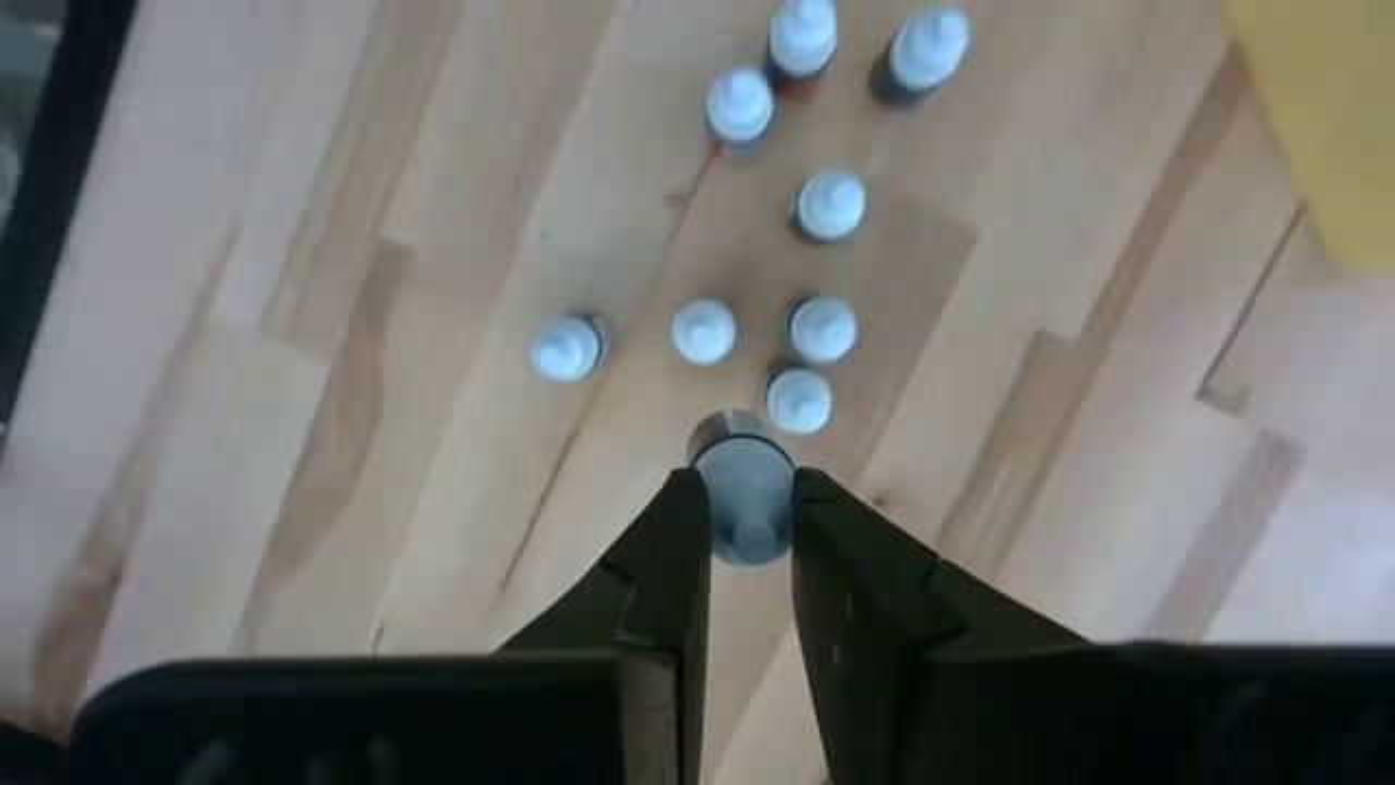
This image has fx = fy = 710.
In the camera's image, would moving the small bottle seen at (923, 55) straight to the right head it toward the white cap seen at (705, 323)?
No
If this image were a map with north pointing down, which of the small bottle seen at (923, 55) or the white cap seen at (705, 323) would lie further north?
The white cap
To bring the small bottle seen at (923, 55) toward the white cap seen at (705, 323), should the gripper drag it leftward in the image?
Yes
